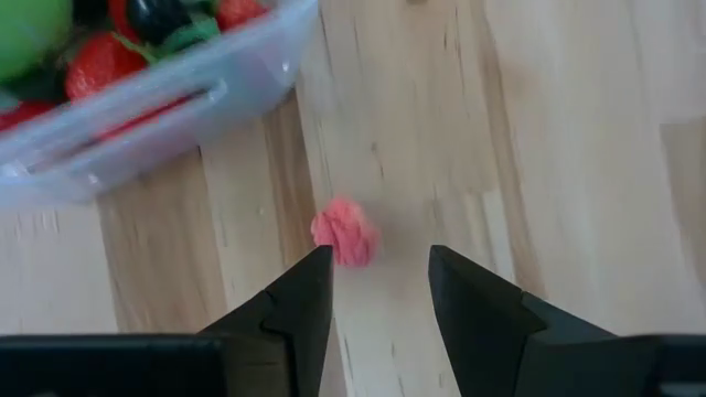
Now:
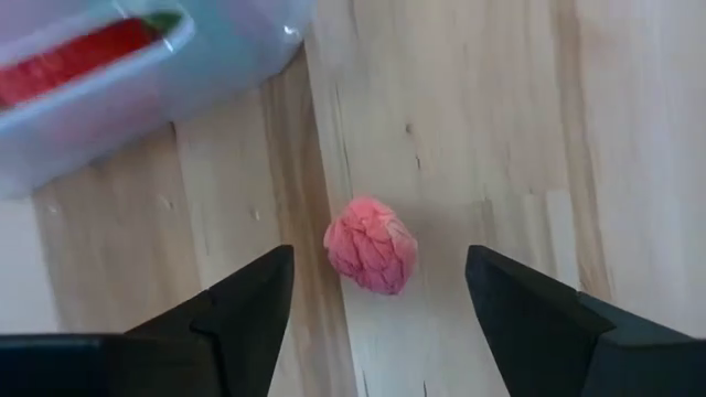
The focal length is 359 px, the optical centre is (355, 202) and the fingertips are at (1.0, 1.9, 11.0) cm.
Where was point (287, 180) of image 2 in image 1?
[282, 184]
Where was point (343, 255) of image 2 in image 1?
[324, 238]
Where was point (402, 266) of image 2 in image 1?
[367, 246]
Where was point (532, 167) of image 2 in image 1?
[470, 174]
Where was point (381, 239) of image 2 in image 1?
[351, 225]
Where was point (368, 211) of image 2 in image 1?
[342, 205]
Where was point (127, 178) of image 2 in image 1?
[165, 186]
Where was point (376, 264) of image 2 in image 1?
[348, 243]
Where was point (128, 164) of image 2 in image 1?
[166, 176]
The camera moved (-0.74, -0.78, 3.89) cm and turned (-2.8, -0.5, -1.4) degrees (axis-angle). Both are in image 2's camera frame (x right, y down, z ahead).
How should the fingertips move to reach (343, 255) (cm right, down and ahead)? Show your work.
Same point in image 1: (324, 238)
Lens distortion: small
Corrected for the turn = (324, 238) rotated by (2.8, 0.5, 1.4) degrees = (327, 220)
Disparity in y = 220 - 255 = -35 px
Pixels from centre = 220 - 202 = 18 px
Depth = (focal length × move down - pixels from centre × move ahead) / disparity = (359 × (-0.78) - 18 × 3.89) / (-35) = (-280.02 - 70.02) / (-35) = -350.04 / (-35) = 10.0 cm
Right of the camera = (x - centre x) × depth / focal length = (343 - 355) × 10.0 / 359 = -0.3 cm
Down from the camera = (y - centre y) × depth / focal length = (255 - 202) × 10.0 / 359 = 1.5 cm
From the fingertips = (right, down, depth) - fingertips = (-0.3, 1.5, 10.0) - (1.0, 1.9, 11.0) = (-1.3, -0.4, -1.0) cm
Is that point where the fingertips would close? yes
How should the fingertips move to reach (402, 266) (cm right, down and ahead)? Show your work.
Same point in image 1: (367, 246)
Lens distortion: small
Corrected for the turn = (367, 246) rotated by (2.8, 0.5, 1.4) degrees = (369, 229)
Disparity in y = 229 - 266 = -37 px
Pixels from centre = 229 - 202 = 27 px
Depth = (focal length × move down - pixels from centre × move ahead) / disparity = (359 × (-0.78) - 27 × 3.89) / (-37) = (-280.02 - 105.03) / (-37) = -385.05 / (-37) = 10.4 cm
Right of the camera = (x - centre x) × depth / focal length = (402 - 355) × 10.4 / 359 = 1.4 cm
Down from the camera = (y - centre y) × depth / focal length = (266 - 202) × 10.4 / 359 = 1.9 cm
From the fingertips = (right, down, depth) - fingertips = (1.4, 1.9, 10.4) - (1.0, 1.9, 11.0) = (0.4, 0.0, -0.6) cm
Is that point where the fingertips would close? yes
